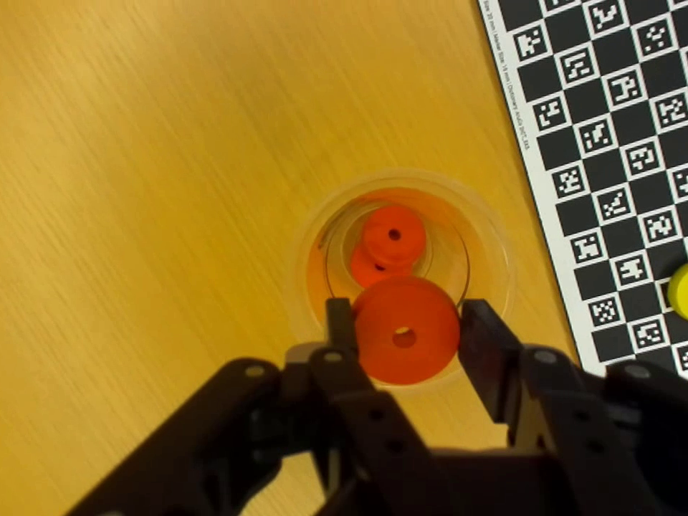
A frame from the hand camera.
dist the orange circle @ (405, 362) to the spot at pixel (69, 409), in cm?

28.5

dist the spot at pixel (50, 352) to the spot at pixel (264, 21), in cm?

25.8

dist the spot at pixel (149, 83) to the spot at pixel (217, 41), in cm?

4.9

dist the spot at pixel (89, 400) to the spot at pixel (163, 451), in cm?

30.1

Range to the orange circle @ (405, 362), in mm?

171

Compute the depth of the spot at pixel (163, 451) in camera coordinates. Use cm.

9.1

